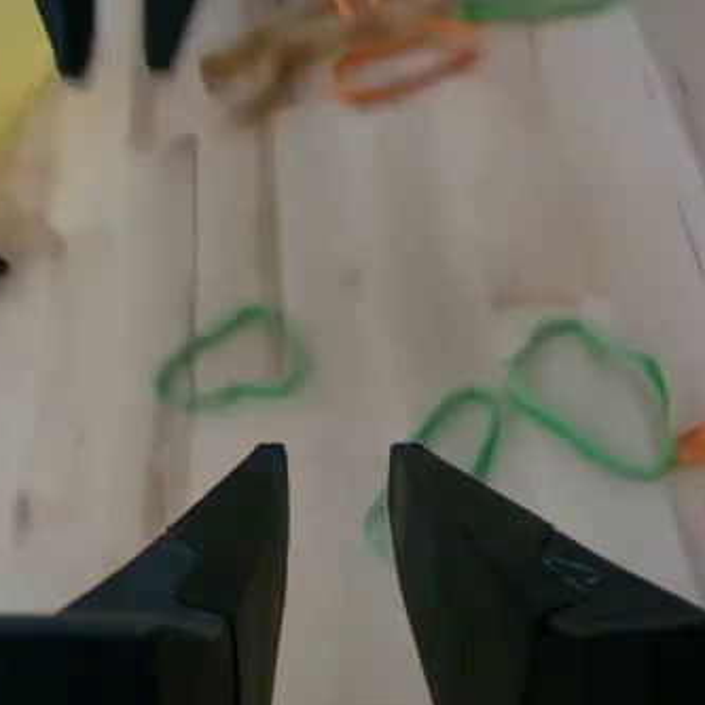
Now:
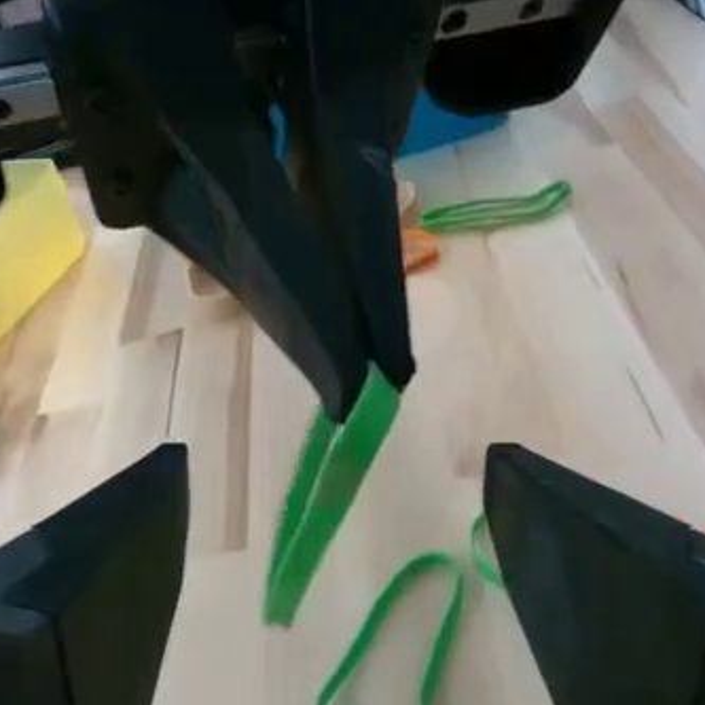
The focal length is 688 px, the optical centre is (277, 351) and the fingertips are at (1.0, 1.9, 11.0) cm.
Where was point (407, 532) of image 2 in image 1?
[445, 365]
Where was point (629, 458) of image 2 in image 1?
[671, 297]
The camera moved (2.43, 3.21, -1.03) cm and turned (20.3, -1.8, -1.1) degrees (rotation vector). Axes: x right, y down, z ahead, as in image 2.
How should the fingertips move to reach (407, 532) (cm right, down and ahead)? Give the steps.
Match in image 1: (445, 365)
Lens distortion: small
With the camera's turn undone = (445, 365) rotated by (-20.3, 1.8, 1.1) degrees = (479, 627)
Shift in y = 627 - 532 = 95 px
Pixels from centre = 627 - 351 = 276 px
Depth = (focal length * move down - pixels from centre * move ahead) / shift = (688 * 3.21 - 276 * (-1.03)) / 95 = (2208.48 - (-284.28)) / 95 = 2492.76 / 95 = 26.2 cm
Right of the camera = (x - centre x) * depth / focal length = (407 - 277) * 26.2 / 688 = 5.0 cm
Down from the camera = (y - centre y) * depth / focal length = (532 - 351) * 26.2 / 688 = 6.9 cm
Offset = (right, down, depth) - fingertips = (5.0, 6.9, 26.2) - (1.0, 1.9, 11.0) = (4.0, 5.0, 15.2) cm
Is that point where the fingertips would close? no
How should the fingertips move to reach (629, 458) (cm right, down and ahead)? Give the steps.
Match in image 1: (671, 297)
Lens distortion: small
With the camera's turn undone = (671, 297) rotated by (-20.3, 1.8, 1.1) degrees = (715, 556)
Shift in y = 556 - 458 = 98 px
Pixels from centre = 556 - 351 = 205 px
Depth = (focal length * move down - pixels from centre * move ahead) / shift = (688 * 3.21 - 205 * (-1.03)) / 98 = (2208.48 - (-211.15)) / 98 = 2419.63 / 98 = 24.7 cm
Right of the camera ≈ 12.8 cm
Down from the camera ≈ 3.9 cm
Offset = (right, down, depth) - fingertips = (12.8, 3.9, 24.7) - (1.0, 1.9, 11.0) = (11.8, 2.0, 13.7) cm
Is that point where the fingertips would close? no
